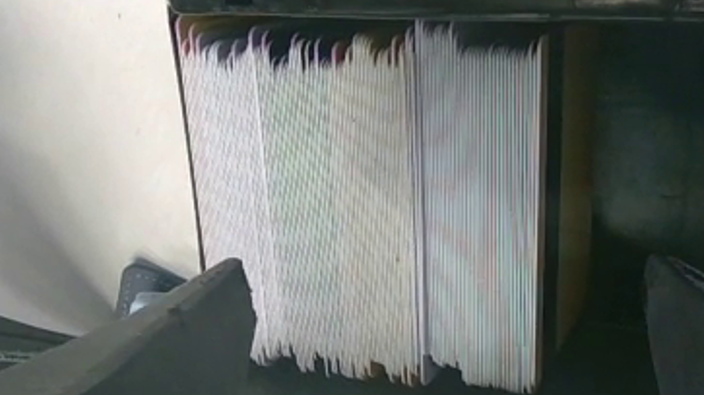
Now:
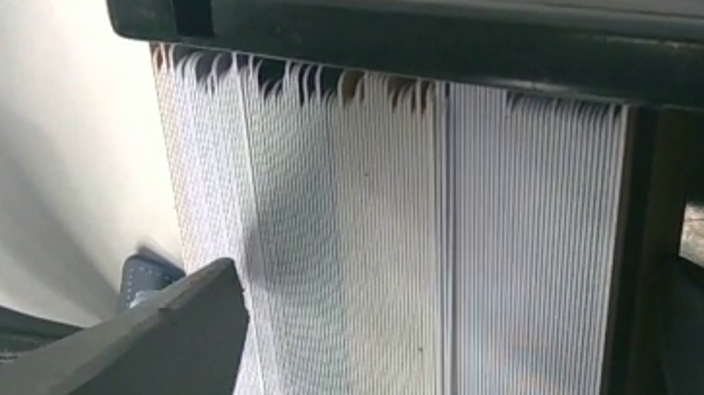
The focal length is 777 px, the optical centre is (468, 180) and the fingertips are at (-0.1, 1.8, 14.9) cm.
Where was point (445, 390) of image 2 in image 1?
[418, 295]
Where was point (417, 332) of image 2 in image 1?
[394, 247]
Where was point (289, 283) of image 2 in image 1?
[291, 223]
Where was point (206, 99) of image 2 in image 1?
[226, 77]
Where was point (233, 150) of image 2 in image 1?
[247, 118]
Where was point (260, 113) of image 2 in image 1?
[270, 83]
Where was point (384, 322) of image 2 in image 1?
[368, 243]
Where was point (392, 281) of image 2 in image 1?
[374, 206]
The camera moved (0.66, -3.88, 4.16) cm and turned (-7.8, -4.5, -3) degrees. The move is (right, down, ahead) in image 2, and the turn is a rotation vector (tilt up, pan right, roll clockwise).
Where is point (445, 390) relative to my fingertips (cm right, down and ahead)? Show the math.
In image 1: (418, 295)
Lens distortion: small
Corrected for the turn = (418, 295) rotated by (7.8, 4.5, 3) degrees = (476, 187)
Shift in y = 187 - 390 = -203 px
Pixels from centre = 187 - 180 = 7 px
Depth = (focal length * move down - pixels from centre * move ahead) / shift = (777 * (-3.88) - 7 * 4.16) / (-203) = (-3014.76 - 29.12) / (-203) = -3043.88 / (-203) = 15.0 cm
Right of the camera = (x - centre x) * depth / focal length = (445 - 468) * 15.0 / 777 = -0.4 cm
Down from the camera = (y - centre y) * depth / focal length = (390 - 180) * 15.0 / 777 = 4.1 cm
Offset = (right, down, depth) - fingertips = (-0.4, 4.1, 15.0) - (-0.1, 1.8, 14.9) = (-0.3, 2.3, 0.1) cm
Between the fingers? maybe
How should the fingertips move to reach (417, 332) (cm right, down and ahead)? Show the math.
In image 1: (394, 247)
Lens distortion: small
Corrected for the turn = (394, 247) rotated by (7.8, 4.5, 3) degrees = (455, 139)
Shift in y = 139 - 332 = -193 px
Pixels from centre = 139 - 180 = -41 px
Depth = (focal length * move down - pixels from centre * move ahead) / shift = (777 * (-3.88) - (-41) * 4.16) / (-193) = (-3014.76 - (-170.56)) / (-193) = -2844.2 / (-193) = 14.7 cm
Right of the camera = (x - centre x) * depth / focal length = (417 - 468) * 14.7 / 777 = -1.0 cm
Down from the camera = (y - centre y) * depth / focal length = (332 - 180) * 14.7 / 777 = 2.9 cm
Offset = (right, down, depth) - fingertips = (-1.0, 2.9, 14.7) - (-0.1, 1.8, 14.9) = (-0.9, 1.1, -0.2) cm
Between the fingers? yes
